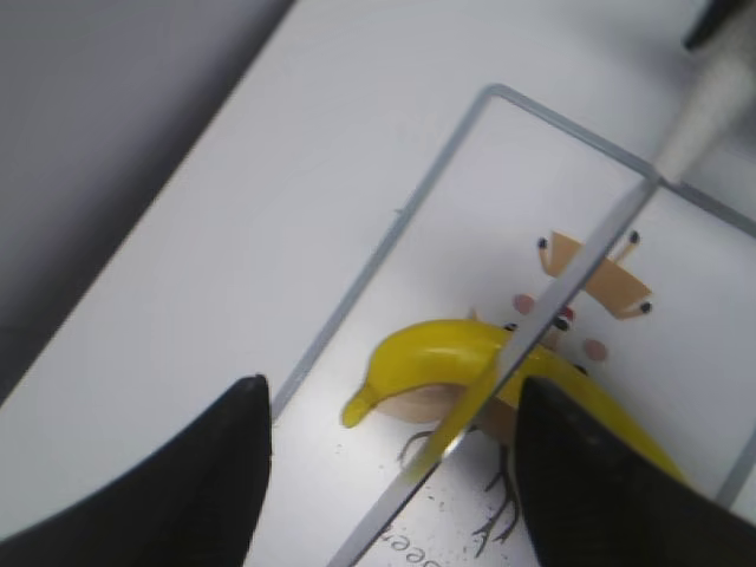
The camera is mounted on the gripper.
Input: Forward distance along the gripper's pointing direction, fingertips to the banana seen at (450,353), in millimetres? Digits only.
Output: 166
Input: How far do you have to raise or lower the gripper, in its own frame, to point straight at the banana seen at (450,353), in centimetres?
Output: down 7.5
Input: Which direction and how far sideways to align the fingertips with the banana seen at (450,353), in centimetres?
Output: right 3.3
